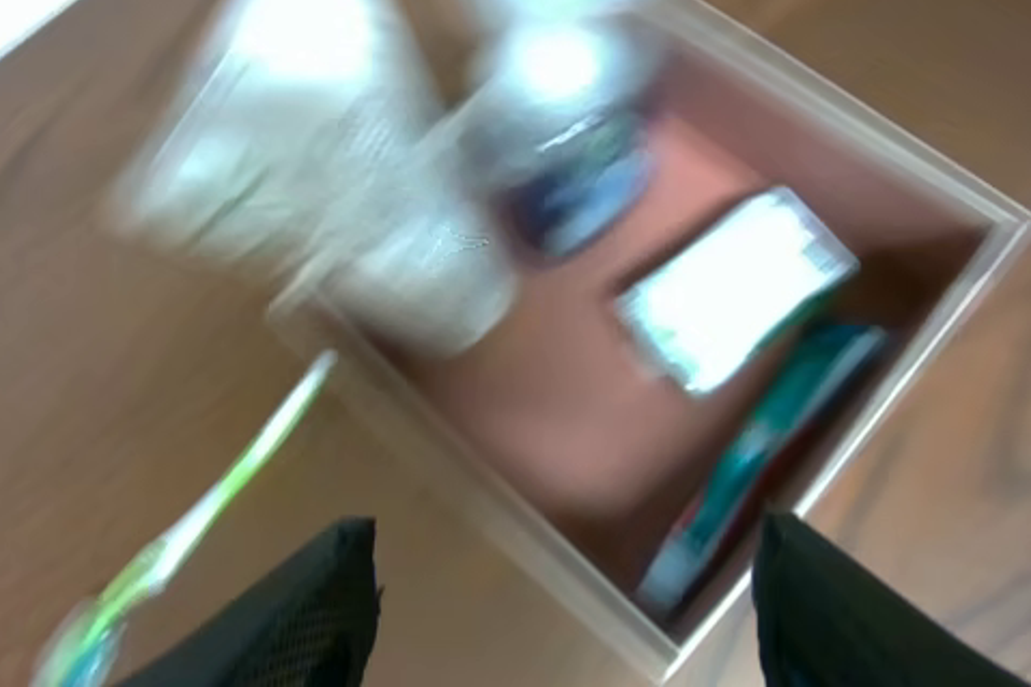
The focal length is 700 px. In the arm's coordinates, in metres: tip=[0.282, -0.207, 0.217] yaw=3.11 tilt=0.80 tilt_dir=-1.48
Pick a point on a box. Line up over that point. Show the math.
Box: pixel (567, 446)
Going straight down, the gripper lands at: (608, 548)
Gap right in the picture ≈ -0.018 m
Gap up in the picture ≈ 0.043 m
Picture right, in the arm's axes = (cos(yaw), sin(yaw)) = (cos(3.11), sin(3.11)) = (-1.000, 0.032)
Picture up, in the arm's axes = (-sin(yaw), cos(yaw)) = (-0.032, -1.000)
Move = gap right * picture right + gap up * picture up = -0.018 * (-1.000, 0.032) + 0.043 * (-0.032, -1.000) = (0.017, -0.044) m
Target = tip + move = (0.282, -0.207) + (0.017, -0.044) = (0.299, -0.251) m
Distance to move = sqrt(0.017^2 + (-0.044)^2) = 0.047 m
Lined up before moving (within 0.02 m)? 0.047 >= 0.02, so no
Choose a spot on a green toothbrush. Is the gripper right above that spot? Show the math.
Green toothbrush: pixel (78, 657)
Going straight down, the gripper lands at: (608, 548)
Gap right in the picture ≈ -0.247 m
Gap up in the picture ≈ -0.052 m
Picture right, in the arm's axes = (cos(yaw), sin(yaw)) = (cos(3.11), sin(3.11)) = (-1.000, 0.032)
Picture up, in the arm's axes = (-sin(yaw), cos(yaw)) = (-0.032, -1.000)
Move = gap right * picture right + gap up * picture up = -0.247 * (-1.000, 0.032) + (-0.052) * (-0.032, -1.000) = (0.249, 0.044) m
Target = tip + move = (0.282, -0.207) + (0.249, 0.044) = (0.531, -0.163) m
Distance to move = sqrt(0.249^2 + 0.044^2) = 0.253 m
Lined up (within 0.02 m)? 0.253 >= 0.02, so no
